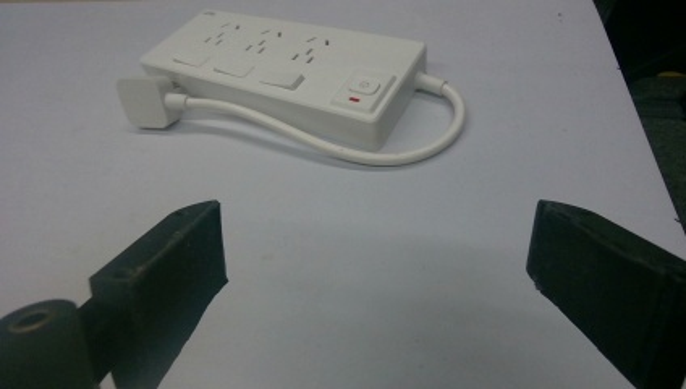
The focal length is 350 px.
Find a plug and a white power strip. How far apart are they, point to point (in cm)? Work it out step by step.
Plug: pixel (141, 91), depth ≈ 24.5 cm
White power strip: pixel (324, 81), depth ≈ 22.9 cm
Difference across the image ≈ 12.9 cm
Depth difference = 24.5 − 22.9 = 1.6 cm
Total distance = √(difference across the image² + depth difference²) = √(12.9² + 1.6²) = 13.0 cm
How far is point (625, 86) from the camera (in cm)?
22.8
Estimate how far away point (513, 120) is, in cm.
22.1
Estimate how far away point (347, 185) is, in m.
0.207
